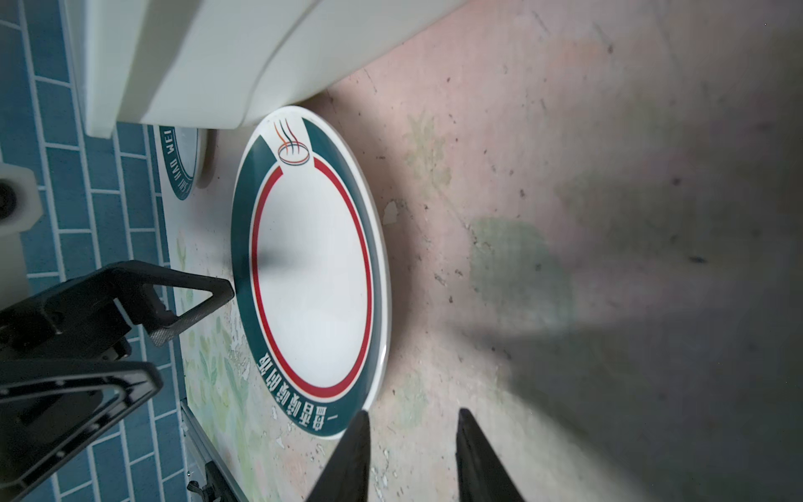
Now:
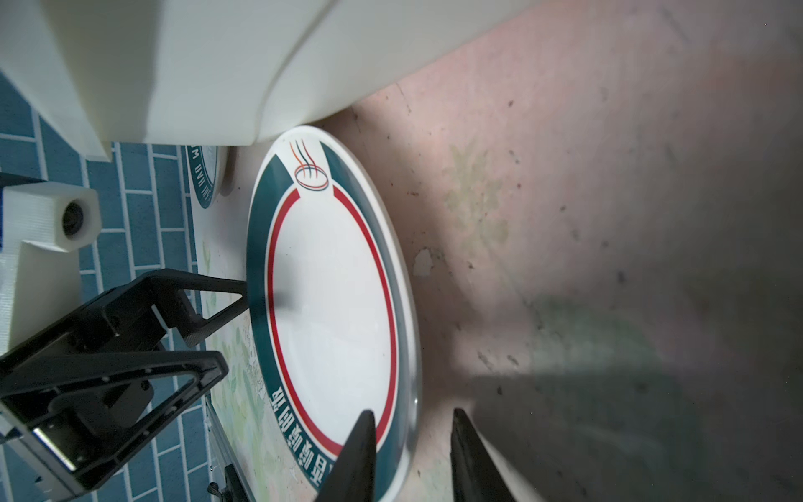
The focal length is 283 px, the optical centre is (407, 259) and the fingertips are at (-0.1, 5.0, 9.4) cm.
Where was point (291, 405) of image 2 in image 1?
[278, 366]
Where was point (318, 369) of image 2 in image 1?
[303, 326]
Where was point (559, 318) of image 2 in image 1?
[487, 231]
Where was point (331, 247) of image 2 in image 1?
[313, 211]
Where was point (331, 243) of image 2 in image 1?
[313, 208]
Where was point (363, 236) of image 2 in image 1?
[342, 199]
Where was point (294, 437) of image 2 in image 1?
[282, 393]
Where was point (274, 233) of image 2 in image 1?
[258, 210]
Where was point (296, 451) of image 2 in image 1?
[284, 404]
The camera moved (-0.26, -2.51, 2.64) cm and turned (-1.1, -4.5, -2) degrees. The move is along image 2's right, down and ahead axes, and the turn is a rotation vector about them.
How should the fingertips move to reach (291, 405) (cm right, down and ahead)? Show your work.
Match in image 1: (278, 366)
Lens distortion: small
With the camera's turn undone = (278, 366) rotated by (1.1, 4.5, 2) degrees = (301, 353)
Parallax in y = 353 - 405 = -52 px
Pixels from centre = 353 - 259 = 94 px
Depth = (focal length * move down - pixels from centre * move ahead) / parallax = (283 * (-2.51) - 94 * 2.64) / (-52) = (-710.33 - 248.16) / (-52) = -958.49 / (-52) = 18.4 cm
Right of the camera: about -7.5 cm
Down from the camera: about 8.8 cm
Offset = (right, down, depth) - fingertips = (-7.5, 8.8, 18.4) - (-0.1, 5.0, 9.4) = (-7.4, 3.8, 9.0) cm
Between the fingers? no
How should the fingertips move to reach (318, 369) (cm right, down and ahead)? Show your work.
Match in image 1: (303, 326)
Lens distortion: small
With the camera's turn undone = (303, 326) rotated by (1.1, 4.5, 2) degrees = (326, 315)
Parallax in y = 315 - 369 = -54 px
Pixels from centre = 315 - 259 = 56 px
Depth = (focal length * move down - pixels from centre * move ahead) / parallax = (283 * (-2.51) - 56 * 2.64) / (-54) = (-710.33 - 147.84) / (-54) = -858.17 / (-54) = 15.9 cm
Right of the camera: about -5.0 cm
Down from the camera: about 5.8 cm
Offset = (right, down, depth) - fingertips = (-5.0, 5.8, 15.9) - (-0.1, 5.0, 9.4) = (-4.9, 0.8, 6.5) cm
Between the fingers? no
